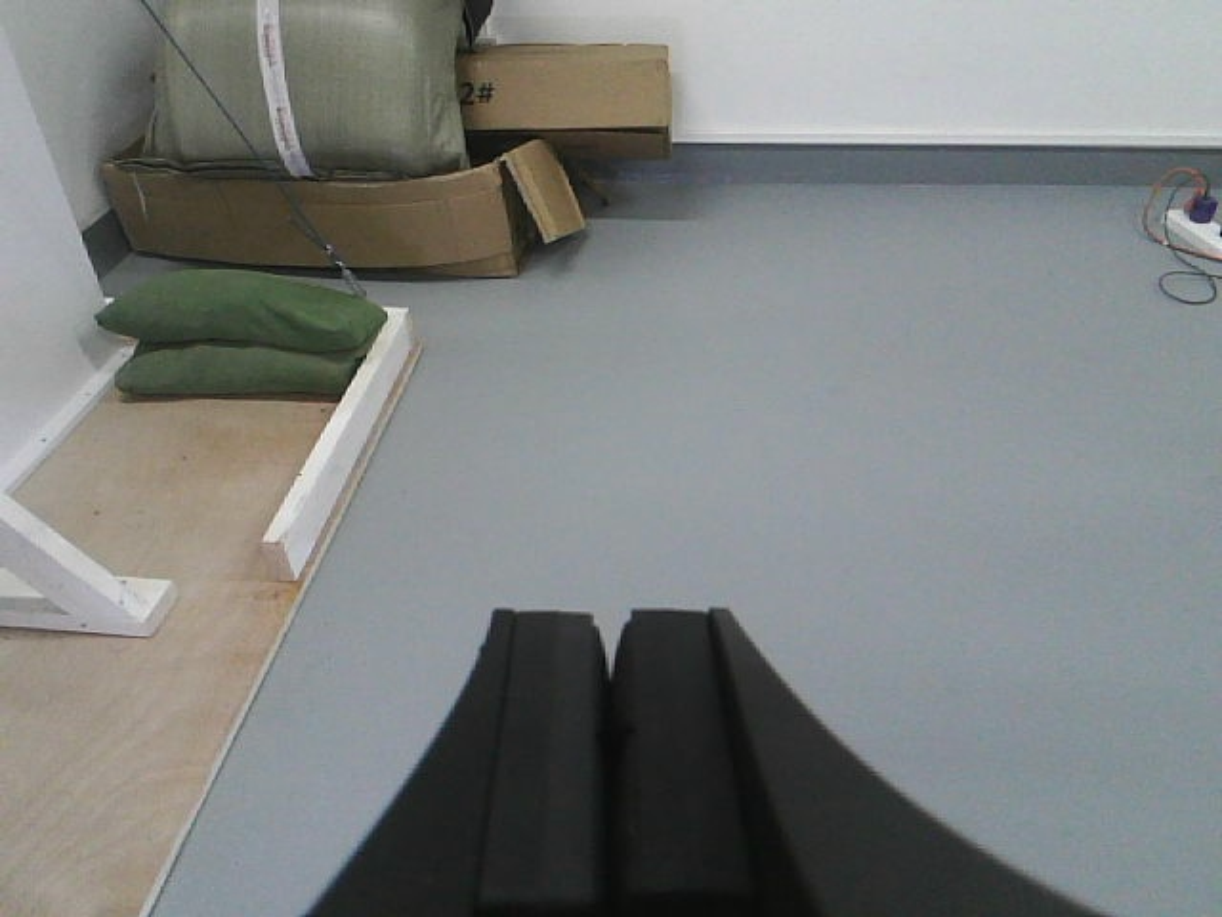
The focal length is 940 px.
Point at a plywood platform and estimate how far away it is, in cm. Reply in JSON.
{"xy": [167, 488], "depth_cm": 154.0}
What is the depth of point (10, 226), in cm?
154.2
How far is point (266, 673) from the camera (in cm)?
124.5
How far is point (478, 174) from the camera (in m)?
1.977
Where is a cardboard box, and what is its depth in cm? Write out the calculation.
Location: (596, 100)
Opposite edges: (564, 44), (564, 151)
Size in pixels = 151 - 44 = 107 px
Actual size: about 26.3 cm
Depth = focal length * actual size / size in pixels = 940 * 26.3 / 107 = 231.0 cm
